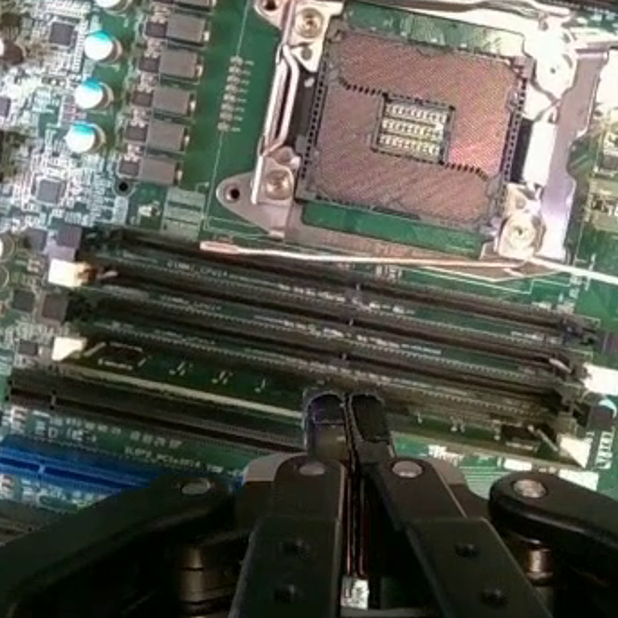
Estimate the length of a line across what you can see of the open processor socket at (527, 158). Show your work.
Actual size ≈ 7.4 cm
Edge pixels: (512, 268), (550, 6)
Size in pixels = √((550 - 512)² + (268 - 6)²) = 265 px
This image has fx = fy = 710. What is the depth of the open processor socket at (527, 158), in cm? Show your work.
Depth = focal length · actual size / size in pixels = 710 · 7.4 / 265 = 19.8 cm
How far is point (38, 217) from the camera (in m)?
0.208
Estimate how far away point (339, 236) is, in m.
0.204
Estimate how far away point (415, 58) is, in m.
0.201
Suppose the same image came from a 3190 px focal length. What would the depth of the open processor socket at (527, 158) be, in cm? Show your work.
Depth = focal length · actual size / size in pixels = 3190 · 7.4 / 265 = 89.1 cm
